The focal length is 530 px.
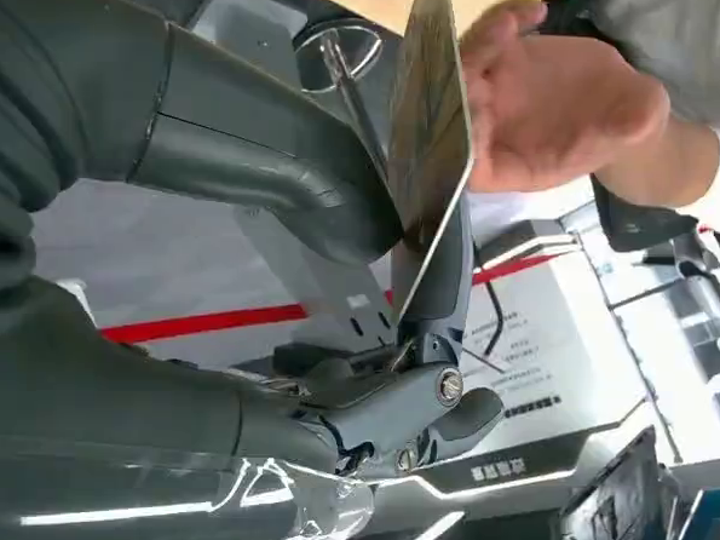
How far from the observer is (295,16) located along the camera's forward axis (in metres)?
1.536

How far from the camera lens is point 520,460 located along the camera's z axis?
4770 millimetres

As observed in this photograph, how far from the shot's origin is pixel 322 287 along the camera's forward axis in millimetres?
1214

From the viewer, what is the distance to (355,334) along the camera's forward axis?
46.63 inches

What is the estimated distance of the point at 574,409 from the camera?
4552 mm

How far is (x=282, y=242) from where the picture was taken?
128.7 cm

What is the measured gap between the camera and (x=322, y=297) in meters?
1.205

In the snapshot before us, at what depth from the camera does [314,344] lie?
48.25 inches

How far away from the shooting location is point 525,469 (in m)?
4.731

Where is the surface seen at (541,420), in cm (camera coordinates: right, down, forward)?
(169.1, 140.5, 474.5)
